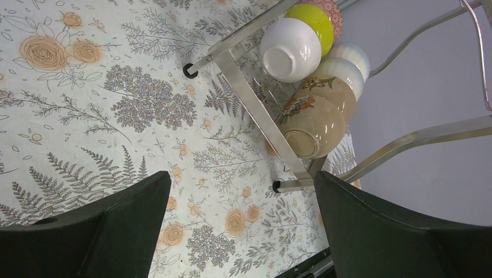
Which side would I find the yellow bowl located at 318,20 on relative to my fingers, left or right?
right
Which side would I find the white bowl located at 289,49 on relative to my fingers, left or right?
right
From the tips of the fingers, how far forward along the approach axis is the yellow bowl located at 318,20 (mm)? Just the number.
363
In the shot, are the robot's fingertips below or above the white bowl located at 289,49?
below
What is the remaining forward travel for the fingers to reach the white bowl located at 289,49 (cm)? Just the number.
28.3
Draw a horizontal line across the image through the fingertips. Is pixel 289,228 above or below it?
below
